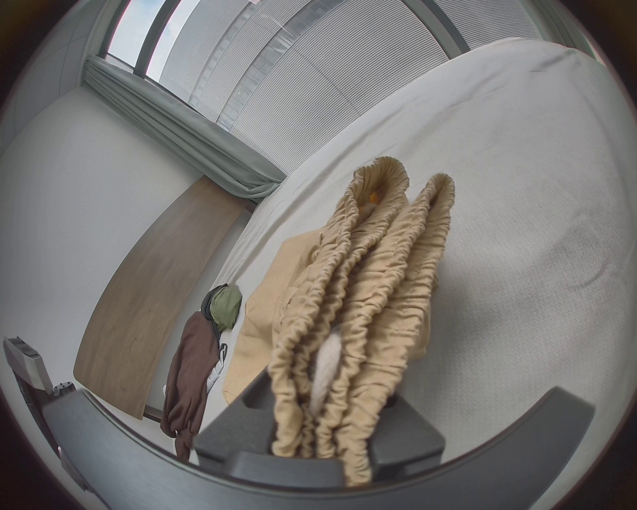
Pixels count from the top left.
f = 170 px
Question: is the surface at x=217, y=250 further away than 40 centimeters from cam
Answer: Yes

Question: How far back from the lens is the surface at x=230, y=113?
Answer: 85.1 centimeters

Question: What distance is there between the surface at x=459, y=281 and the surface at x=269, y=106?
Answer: 123.0 centimeters

